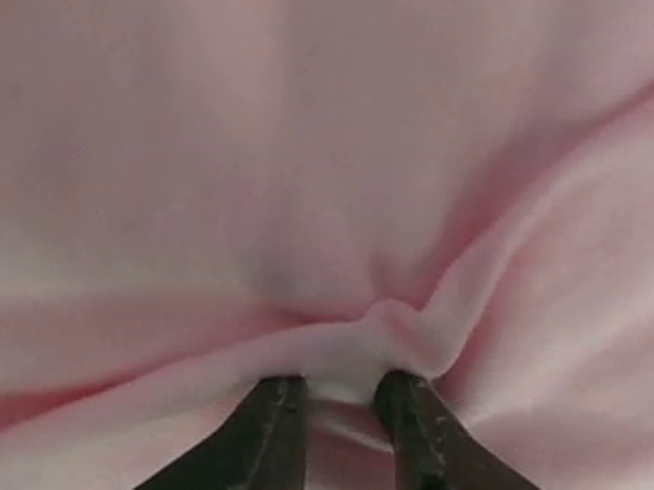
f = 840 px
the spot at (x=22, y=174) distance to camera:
12.6 centimeters
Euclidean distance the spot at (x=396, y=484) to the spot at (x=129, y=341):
5.4 centimeters
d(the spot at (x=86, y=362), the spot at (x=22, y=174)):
3.2 centimeters
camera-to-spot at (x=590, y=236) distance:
13.0 centimeters
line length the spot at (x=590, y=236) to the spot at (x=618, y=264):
0.7 centimeters
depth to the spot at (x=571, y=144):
12.6 centimeters
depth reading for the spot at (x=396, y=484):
15.0 centimeters
